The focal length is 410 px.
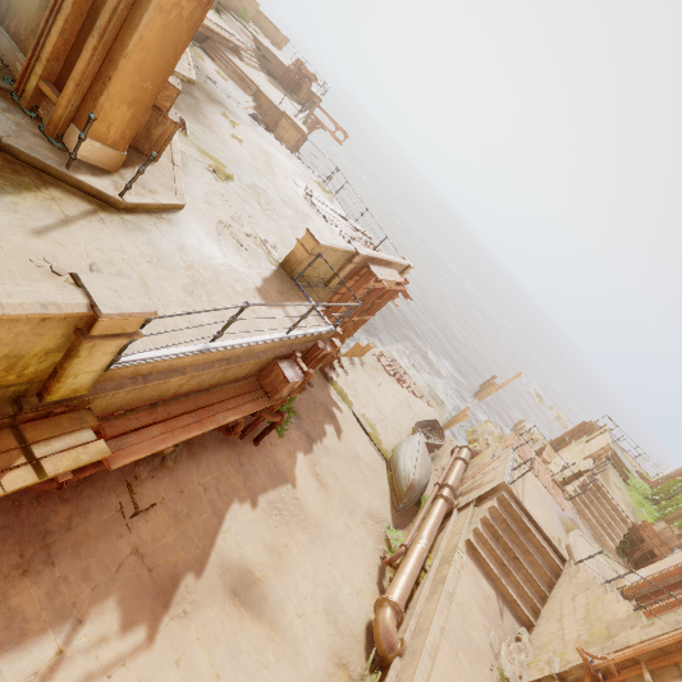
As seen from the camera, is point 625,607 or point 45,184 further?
point 625,607

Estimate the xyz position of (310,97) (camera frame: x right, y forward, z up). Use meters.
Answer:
(-2.29, 32.09, 18.72)

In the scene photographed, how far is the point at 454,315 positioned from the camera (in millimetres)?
68423

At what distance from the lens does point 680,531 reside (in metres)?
19.6

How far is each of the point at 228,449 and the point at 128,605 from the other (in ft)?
11.8

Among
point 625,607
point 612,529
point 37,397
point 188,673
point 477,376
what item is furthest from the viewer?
point 477,376

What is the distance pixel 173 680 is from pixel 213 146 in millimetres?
12777

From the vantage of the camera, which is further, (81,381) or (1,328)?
(81,381)

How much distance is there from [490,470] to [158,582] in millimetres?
12534

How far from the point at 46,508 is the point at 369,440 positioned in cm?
1164

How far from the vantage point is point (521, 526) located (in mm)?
12909

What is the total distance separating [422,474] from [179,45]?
13747mm

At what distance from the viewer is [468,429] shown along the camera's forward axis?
3383 centimetres

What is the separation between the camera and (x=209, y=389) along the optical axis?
23.8ft

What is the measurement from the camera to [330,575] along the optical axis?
964 centimetres

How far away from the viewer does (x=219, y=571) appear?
289 inches

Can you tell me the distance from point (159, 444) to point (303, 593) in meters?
5.04

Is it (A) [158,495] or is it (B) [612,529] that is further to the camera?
(B) [612,529]

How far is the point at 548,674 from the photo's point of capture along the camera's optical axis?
29.3 feet

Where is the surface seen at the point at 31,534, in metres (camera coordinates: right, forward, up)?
(-3.90, 5.31, -2.45)

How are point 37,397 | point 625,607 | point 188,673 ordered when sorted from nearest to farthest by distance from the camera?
point 37,397
point 188,673
point 625,607

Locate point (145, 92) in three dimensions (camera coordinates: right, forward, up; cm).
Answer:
(-311, 677, 396)

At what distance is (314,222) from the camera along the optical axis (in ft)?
49.9
